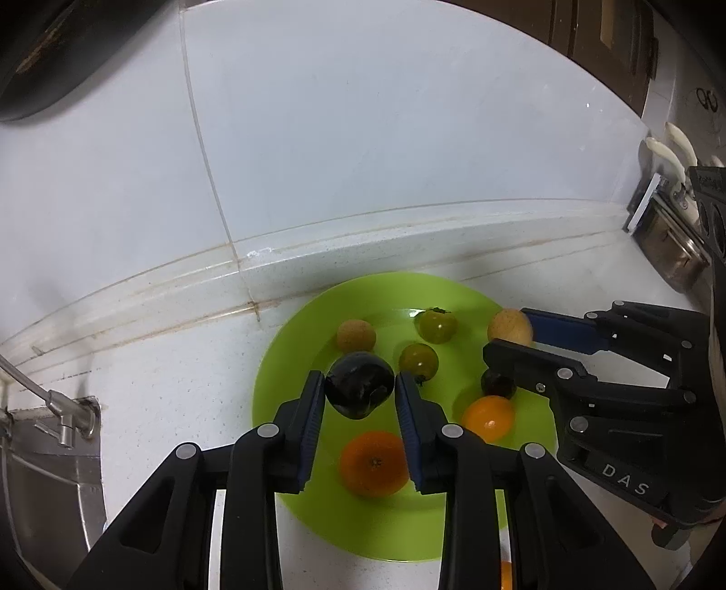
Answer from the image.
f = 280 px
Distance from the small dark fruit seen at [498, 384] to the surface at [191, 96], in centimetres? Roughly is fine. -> ~27 centimetres
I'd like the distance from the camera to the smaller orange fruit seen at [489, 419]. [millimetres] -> ~149 millimetres
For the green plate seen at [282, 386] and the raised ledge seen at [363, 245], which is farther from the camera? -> the raised ledge
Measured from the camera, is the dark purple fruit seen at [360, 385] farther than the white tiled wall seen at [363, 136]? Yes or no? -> no
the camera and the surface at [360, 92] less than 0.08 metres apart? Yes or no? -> no
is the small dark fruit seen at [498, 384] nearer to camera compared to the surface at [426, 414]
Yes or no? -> no
